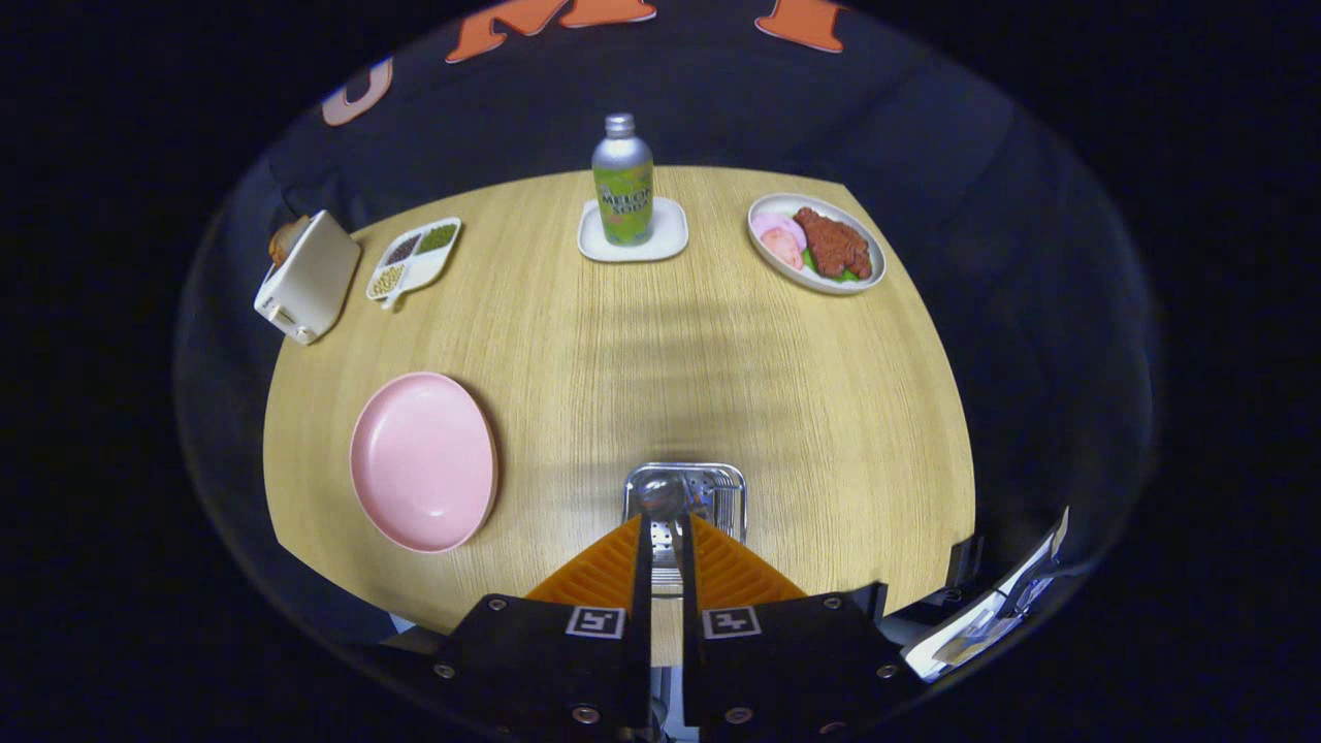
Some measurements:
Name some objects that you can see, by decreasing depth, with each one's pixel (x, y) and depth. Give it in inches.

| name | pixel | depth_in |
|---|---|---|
| white divided dish | [786, 204] | 16.5 |
| white divided dish | [669, 236] | 15.5 |
| brown fried meat | [834, 247] | 14.5 |
| white divided dish | [417, 270] | 14.1 |
| pink oval plate | [422, 455] | 11.0 |
| green melon soda bottle | [622, 163] | 10.0 |

